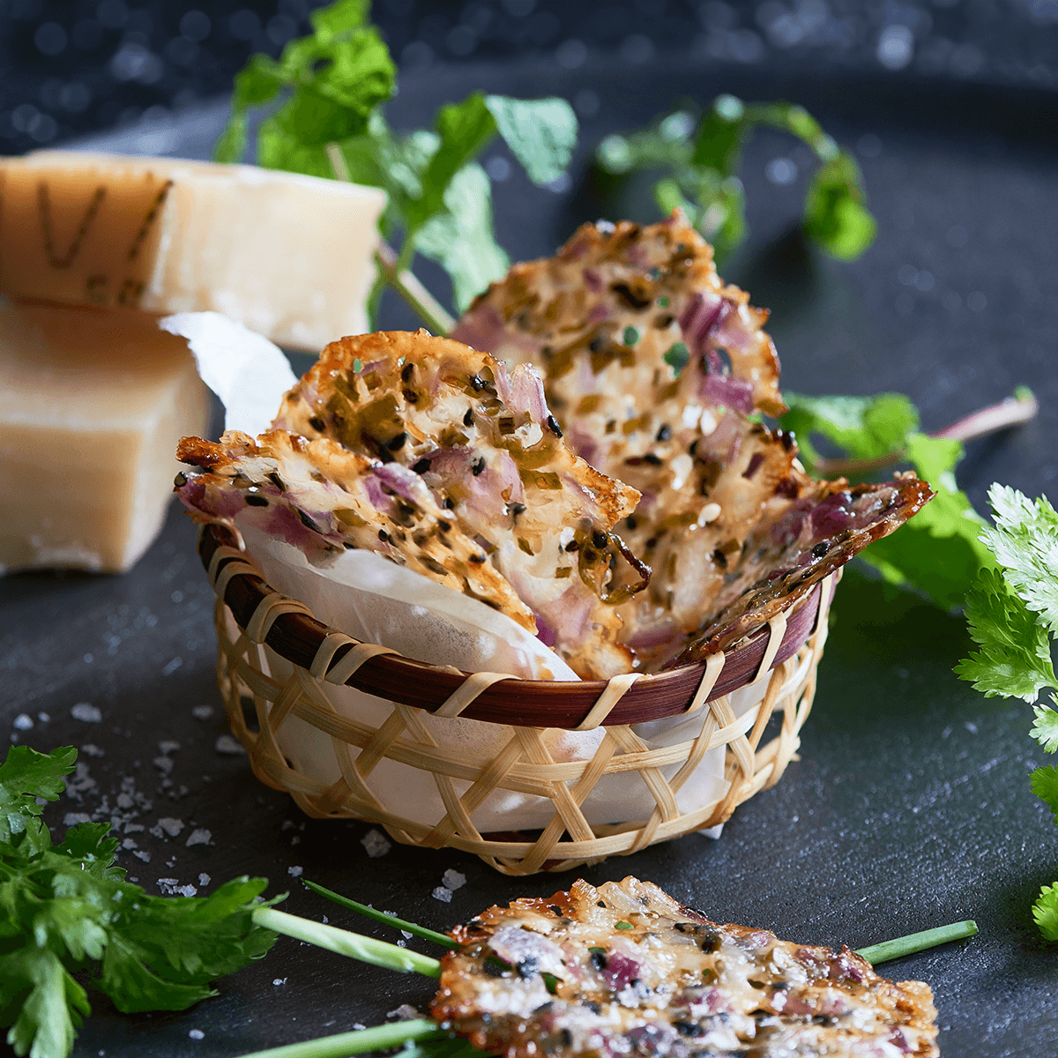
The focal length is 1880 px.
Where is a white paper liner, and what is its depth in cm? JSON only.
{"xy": [425, 635], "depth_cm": 33.1}
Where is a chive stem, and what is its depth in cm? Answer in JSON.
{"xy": [348, 943], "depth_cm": 31.0}
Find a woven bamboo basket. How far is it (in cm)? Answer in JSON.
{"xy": [511, 718], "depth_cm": 32.0}
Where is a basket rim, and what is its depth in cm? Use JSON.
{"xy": [510, 691], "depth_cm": 31.8}
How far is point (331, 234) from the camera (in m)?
0.470
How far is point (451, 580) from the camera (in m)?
0.325
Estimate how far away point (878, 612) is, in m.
0.433
